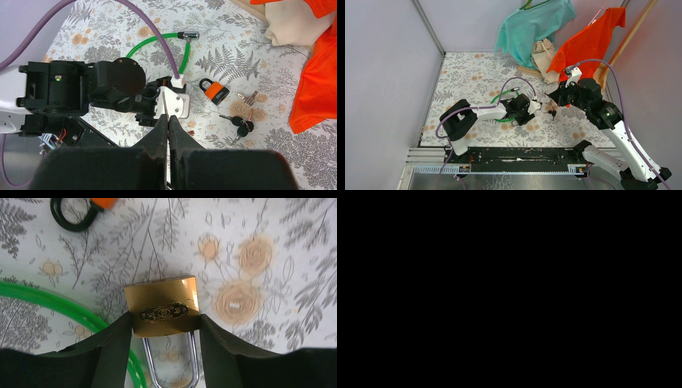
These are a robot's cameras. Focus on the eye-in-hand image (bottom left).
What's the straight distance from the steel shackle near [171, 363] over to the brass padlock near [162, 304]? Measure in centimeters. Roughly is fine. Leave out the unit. 7
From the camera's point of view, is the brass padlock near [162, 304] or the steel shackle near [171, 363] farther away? steel shackle
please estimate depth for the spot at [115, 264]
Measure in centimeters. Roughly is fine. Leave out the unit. 14
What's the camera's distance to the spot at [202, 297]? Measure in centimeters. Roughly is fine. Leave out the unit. 15
